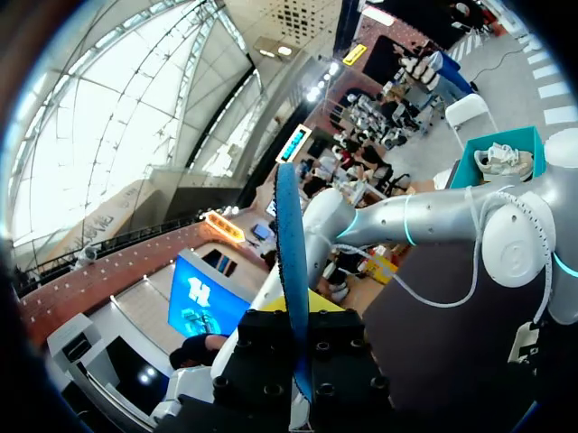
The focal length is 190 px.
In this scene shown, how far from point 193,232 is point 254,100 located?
14.161 feet

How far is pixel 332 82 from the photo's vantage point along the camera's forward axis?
16.314ft

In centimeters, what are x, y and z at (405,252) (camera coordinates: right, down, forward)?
(113.1, 33.2, 185.6)

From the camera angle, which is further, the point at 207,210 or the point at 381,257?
the point at 207,210

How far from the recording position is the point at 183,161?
4.131 metres

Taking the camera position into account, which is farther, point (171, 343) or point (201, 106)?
point (201, 106)

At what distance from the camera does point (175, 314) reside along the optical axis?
1.272 metres

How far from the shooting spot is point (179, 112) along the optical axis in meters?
3.085

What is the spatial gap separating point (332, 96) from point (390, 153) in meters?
2.851

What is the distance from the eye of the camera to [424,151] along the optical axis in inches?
102.60

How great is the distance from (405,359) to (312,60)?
6.742m

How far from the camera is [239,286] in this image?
1171mm

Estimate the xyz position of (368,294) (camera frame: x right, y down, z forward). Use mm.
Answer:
(833, 903, 2146)

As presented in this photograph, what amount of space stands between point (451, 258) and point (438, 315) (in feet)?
0.713

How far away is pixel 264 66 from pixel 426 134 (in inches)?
189.20

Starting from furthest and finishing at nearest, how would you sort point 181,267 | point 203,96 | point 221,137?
1. point 221,137
2. point 203,96
3. point 181,267

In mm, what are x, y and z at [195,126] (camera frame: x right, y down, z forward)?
(-2695, -2417, 3844)

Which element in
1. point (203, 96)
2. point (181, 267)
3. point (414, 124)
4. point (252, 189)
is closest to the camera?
point (181, 267)

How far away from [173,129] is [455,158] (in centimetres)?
528.3

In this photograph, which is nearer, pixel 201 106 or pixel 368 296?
pixel 368 296

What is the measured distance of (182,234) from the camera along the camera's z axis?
12.301 ft

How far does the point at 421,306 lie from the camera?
55.2 cm

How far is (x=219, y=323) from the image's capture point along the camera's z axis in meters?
1.192
